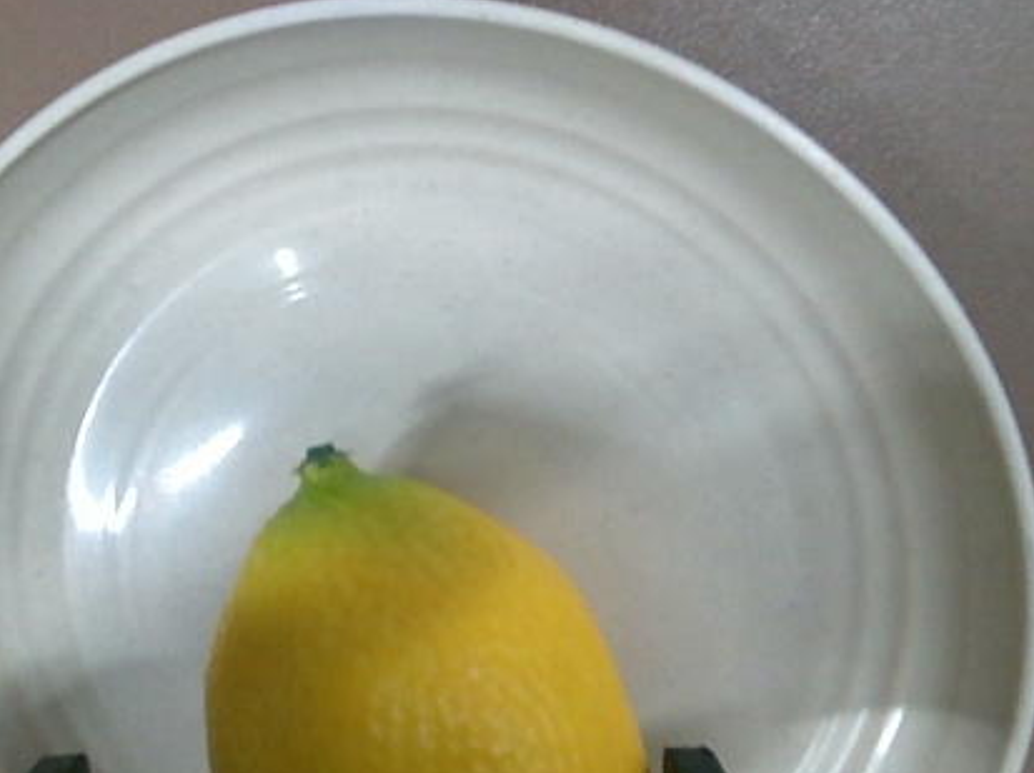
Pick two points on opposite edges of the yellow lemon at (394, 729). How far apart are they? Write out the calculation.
Real size ≈ 6.2 cm
Endpoints: (206, 729), (637, 729)
Apparent size = 637 − 206 = 431 px
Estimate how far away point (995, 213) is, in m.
0.158
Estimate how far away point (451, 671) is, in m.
0.127
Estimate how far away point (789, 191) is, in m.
0.143
